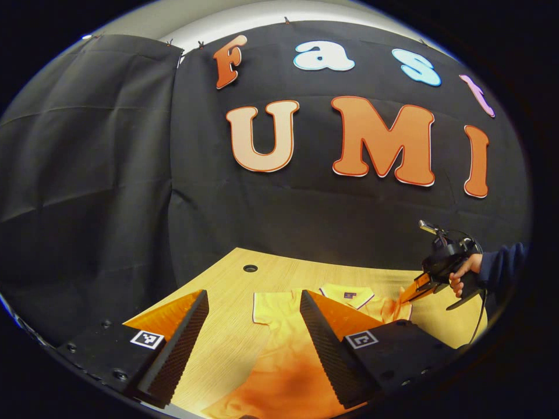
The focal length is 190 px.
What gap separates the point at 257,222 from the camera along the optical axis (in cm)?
76.8

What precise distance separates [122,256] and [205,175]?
0.55 metres

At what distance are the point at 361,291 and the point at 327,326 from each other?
1.814ft

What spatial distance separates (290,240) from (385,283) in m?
0.43

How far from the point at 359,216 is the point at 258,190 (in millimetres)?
403

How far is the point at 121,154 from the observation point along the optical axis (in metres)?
0.52

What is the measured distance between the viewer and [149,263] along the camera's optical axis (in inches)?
25.80

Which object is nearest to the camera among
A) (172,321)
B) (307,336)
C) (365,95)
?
(172,321)

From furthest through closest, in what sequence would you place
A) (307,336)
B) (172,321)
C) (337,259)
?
(337,259), (307,336), (172,321)

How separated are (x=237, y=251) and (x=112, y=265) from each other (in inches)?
22.93

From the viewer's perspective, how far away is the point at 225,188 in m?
0.78

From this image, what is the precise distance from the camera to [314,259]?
2.396 ft

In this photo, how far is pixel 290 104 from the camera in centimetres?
59.7

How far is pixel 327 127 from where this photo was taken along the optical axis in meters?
0.58

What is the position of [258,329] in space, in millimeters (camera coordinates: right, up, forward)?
(-40, -331, 365)

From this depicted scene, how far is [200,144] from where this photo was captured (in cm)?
73.7

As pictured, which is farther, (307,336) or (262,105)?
(262,105)

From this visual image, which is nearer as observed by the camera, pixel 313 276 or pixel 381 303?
pixel 381 303

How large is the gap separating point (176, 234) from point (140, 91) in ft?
2.73

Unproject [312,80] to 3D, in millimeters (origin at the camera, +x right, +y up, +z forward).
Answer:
(148, 553, 541)

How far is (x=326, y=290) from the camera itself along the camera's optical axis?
542 millimetres

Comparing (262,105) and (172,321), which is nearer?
(172,321)

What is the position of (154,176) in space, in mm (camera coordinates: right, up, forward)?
(-555, 174, 685)
